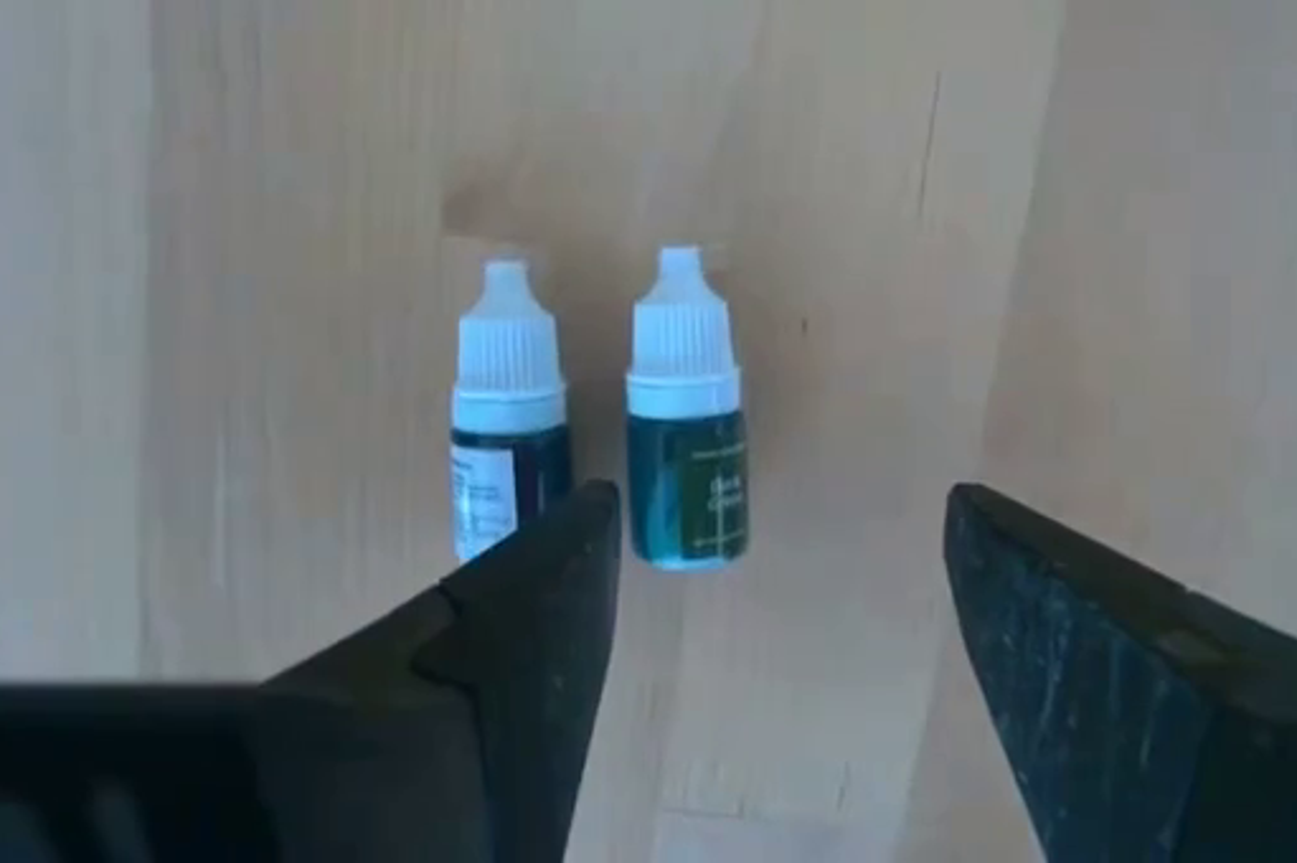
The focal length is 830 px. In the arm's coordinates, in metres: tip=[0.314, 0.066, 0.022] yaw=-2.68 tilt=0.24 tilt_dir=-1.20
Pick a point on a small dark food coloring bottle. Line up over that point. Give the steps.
Small dark food coloring bottle: pixel (684, 384)
Where the gripper would land: (756, 492)
Offset right in the image ≈ -0.013 m
Offset up in the image ≈ 0.020 m
Image right, in the arm's axes = (cos(yaw), sin(yaw)) = (cos(-2.68), sin(-2.68)) = (-0.895, -0.445)
Image up, in the arm's axes = (-sin(yaw), cos(yaw)) = (0.445, -0.895)
Move = offset right * image right + offset up * image up = -0.013 * (-0.895, -0.445) + 0.020 * (0.445, -0.895) = (0.021, -0.012) m
Goal = tip + move = (0.314, 0.066) + (0.021, -0.012) = (0.335, 0.054) m
Length of the move = sqrt(0.021^2 + (-0.012)^2) = 0.024 m
Lined up already (within 0.02 m)? 0.024 >= 0.02, so no
